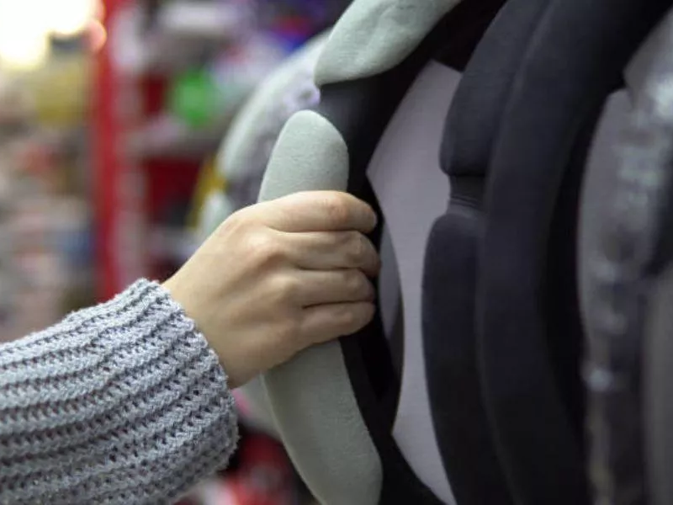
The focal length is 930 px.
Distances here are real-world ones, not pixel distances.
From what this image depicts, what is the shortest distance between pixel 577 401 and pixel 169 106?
7.12 ft

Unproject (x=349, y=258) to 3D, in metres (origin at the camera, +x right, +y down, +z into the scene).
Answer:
(0.01, 0.00, 0.61)

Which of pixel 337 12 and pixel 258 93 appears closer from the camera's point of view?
pixel 258 93

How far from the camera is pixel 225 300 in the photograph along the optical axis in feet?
1.95

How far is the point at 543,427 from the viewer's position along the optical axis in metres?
0.45

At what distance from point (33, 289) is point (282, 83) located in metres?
2.35

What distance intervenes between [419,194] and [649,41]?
20cm

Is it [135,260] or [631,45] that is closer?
[631,45]

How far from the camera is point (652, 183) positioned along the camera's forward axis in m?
0.37

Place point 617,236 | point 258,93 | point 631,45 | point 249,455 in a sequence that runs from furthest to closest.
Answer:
point 249,455, point 258,93, point 631,45, point 617,236

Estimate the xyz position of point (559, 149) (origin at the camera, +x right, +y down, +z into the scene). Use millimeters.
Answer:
(111, -51, 462)

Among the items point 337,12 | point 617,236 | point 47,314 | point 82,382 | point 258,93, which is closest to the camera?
point 617,236

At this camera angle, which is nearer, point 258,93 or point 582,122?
point 582,122

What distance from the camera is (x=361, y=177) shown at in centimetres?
62

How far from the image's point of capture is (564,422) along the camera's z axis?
0.45 meters

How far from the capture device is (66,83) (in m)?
3.32

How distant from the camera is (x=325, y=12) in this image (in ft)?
6.01

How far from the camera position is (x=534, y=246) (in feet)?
1.53

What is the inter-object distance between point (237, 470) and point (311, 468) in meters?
1.55

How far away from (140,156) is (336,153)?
6.58 feet

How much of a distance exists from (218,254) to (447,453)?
0.63 ft

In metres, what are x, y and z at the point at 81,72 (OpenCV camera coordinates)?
(-0.92, -0.65, 3.32)

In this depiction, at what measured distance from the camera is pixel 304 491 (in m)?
1.89
